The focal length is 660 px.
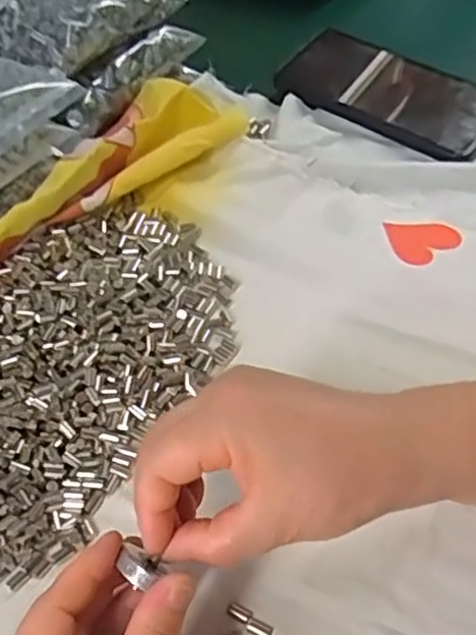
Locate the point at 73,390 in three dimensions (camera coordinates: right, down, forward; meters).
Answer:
(-0.091, 0.040, 0.356)

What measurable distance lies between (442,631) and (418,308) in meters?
0.187

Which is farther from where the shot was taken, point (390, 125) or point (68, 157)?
point (390, 125)

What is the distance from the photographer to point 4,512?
314 millimetres

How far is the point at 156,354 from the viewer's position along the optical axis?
37.9cm

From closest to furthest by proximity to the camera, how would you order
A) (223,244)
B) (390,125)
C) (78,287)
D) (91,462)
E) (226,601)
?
(226,601)
(91,462)
(78,287)
(223,244)
(390,125)

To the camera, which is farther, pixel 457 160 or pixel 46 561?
pixel 457 160

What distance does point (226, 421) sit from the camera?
23.4 cm

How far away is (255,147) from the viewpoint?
49.7cm

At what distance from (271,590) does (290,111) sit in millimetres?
368

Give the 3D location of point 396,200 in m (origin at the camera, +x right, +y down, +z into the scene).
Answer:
(0.103, -0.075, 0.468)

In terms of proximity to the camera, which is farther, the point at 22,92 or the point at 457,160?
the point at 457,160

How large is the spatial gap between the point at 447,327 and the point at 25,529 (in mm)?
261

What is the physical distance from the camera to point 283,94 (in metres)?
0.542

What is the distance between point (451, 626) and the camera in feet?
0.943

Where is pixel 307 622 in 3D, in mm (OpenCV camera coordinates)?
(32, 139, 289)

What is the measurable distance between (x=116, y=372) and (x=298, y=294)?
0.125 metres

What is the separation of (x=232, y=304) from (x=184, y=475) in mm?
189

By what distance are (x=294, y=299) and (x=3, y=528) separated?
217mm

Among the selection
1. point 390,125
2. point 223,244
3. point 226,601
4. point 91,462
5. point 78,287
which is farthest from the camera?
point 390,125

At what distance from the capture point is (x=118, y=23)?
47.1cm

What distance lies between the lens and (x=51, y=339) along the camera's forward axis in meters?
0.377

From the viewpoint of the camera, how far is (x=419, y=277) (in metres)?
0.427
